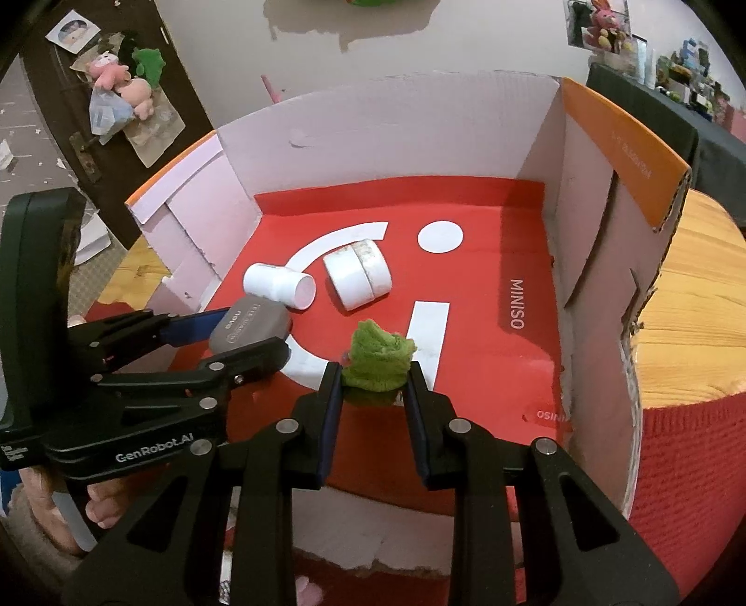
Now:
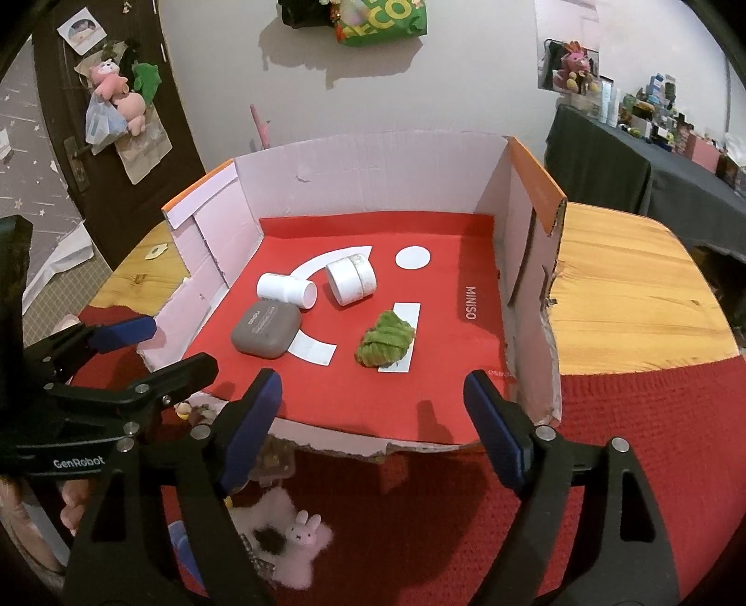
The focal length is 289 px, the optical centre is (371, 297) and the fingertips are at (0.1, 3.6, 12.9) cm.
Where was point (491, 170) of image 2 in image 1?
[539, 122]
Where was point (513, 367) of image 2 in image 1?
[569, 402]
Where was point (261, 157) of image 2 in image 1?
[247, 123]
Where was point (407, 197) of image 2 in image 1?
[431, 159]
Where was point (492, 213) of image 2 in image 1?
[542, 178]
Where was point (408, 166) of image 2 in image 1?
[429, 118]
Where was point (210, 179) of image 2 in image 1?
[189, 156]
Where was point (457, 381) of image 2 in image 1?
[494, 422]
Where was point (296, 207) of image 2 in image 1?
[295, 178]
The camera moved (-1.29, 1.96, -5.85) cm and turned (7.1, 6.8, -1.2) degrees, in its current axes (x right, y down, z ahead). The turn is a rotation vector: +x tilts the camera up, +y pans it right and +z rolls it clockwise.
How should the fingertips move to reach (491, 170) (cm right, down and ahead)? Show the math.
Same point in image 1: (539, 122)
Lens distortion: too large to triangulate
Depth ≈ 21.7 cm
Right of the camera ≈ 10.4 cm
Down from the camera ≈ -11.0 cm
From the fingertips = (right, down, depth) − fingertips = (10.4, -11.0, 21.7) − (0.1, 3.6, 12.9) = (10.3, -14.6, 8.8) cm
Between the fingers? no
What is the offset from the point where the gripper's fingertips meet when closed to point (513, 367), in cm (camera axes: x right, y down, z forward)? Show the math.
Same point in image 1: (569, 402)
Lens distortion: too large to triangulate
Depth ≈ 17.0 cm
Right of the camera ≈ 9.4 cm
Down from the camera ≈ 4.6 cm
From the fingertips = (right, down, depth) − fingertips = (9.4, 4.6, 17.0) − (0.1, 3.6, 12.9) = (9.3, 1.0, 4.1) cm
Between the fingers? no
